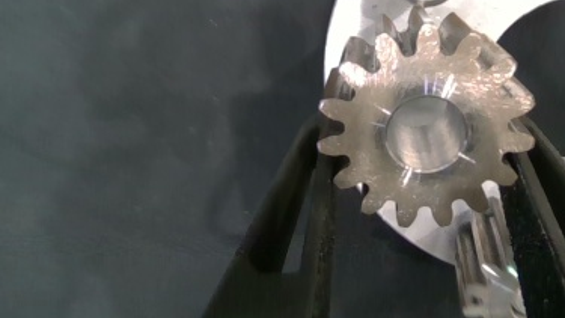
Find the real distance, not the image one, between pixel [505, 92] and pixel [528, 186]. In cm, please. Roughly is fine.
2 cm
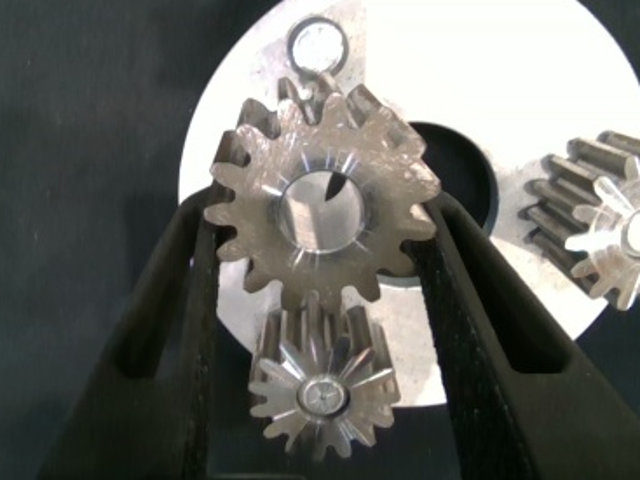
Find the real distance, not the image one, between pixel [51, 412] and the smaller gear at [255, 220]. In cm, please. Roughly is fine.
15 cm
